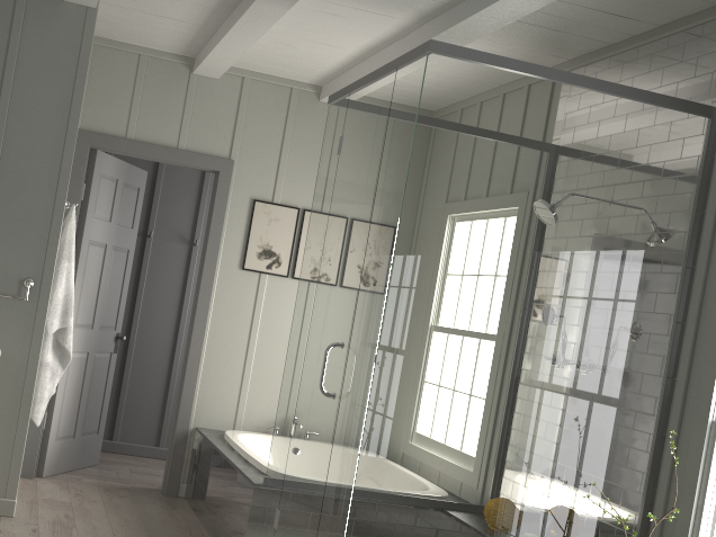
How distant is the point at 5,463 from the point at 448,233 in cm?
273

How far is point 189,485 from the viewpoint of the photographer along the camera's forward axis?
6.19m

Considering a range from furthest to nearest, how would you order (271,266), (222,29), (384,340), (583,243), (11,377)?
(271,266), (222,29), (11,377), (583,243), (384,340)

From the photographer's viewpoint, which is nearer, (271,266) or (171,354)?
(271,266)

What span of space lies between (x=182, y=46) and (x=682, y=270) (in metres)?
3.35

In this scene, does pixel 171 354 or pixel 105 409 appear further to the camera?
pixel 171 354

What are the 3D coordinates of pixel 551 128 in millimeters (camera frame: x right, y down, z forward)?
(712, -518, 3854)

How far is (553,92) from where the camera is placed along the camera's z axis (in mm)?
3855

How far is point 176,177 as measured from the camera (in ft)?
24.8

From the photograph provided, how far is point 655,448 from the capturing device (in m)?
3.99

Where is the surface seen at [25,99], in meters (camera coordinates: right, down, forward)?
(-1.70, -0.87, 4.99)

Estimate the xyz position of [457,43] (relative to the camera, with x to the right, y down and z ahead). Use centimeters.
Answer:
(46, -106, 484)

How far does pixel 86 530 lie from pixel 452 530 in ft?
7.17

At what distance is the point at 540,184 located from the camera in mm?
3843

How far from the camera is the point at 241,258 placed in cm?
640

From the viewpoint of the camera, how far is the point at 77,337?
6.22 m

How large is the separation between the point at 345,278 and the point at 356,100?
32.7 inches

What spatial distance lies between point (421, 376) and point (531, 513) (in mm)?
696

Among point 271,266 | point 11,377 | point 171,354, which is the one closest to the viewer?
point 11,377

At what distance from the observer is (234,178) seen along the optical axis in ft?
20.9

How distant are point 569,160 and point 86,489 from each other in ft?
12.1

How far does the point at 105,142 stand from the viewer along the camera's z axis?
20.0ft

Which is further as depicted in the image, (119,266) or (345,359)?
(119,266)
